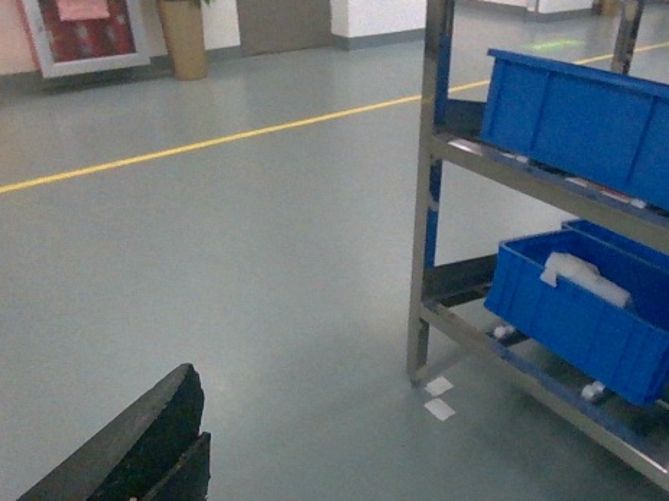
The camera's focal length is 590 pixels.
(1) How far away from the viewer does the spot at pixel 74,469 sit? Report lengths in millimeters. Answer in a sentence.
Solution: The z-distance from the camera to the spot at pixel 74,469 is 78 mm.
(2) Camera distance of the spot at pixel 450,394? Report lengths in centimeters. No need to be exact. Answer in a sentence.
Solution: The z-distance from the camera to the spot at pixel 450,394 is 147 cm.
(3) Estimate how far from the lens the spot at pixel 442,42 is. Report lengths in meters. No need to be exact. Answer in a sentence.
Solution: The spot at pixel 442,42 is at a depth of 1.07 m.
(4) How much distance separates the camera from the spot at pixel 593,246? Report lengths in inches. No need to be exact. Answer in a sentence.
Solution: The spot at pixel 593,246 sits 53 in from the camera.
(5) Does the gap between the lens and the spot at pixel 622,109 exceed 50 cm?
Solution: yes
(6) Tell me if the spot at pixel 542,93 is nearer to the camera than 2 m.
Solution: yes
